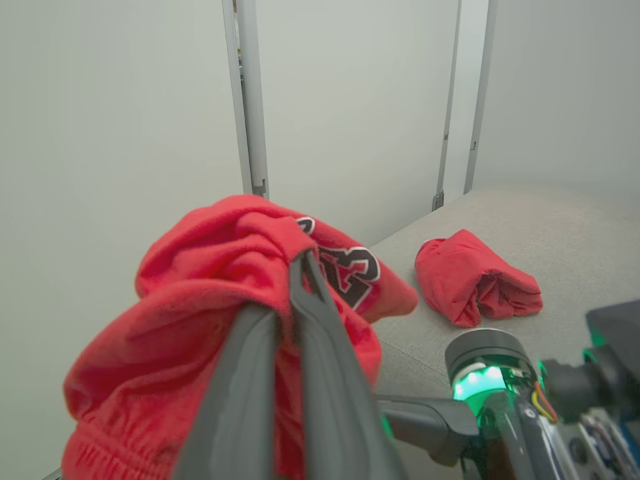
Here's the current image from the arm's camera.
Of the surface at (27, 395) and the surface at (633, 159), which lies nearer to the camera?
The surface at (27, 395) is in front.
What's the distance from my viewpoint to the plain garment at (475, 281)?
Looks like 46.4 cm.
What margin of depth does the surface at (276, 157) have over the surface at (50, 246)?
The surface at (276, 157) is 31.1 cm farther back.
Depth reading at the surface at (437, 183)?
It's about 159.1 cm away.
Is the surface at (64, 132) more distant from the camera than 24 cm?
yes
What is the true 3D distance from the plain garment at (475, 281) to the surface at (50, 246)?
I get 64.5 cm.
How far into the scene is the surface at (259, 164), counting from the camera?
It's 76.4 cm away.
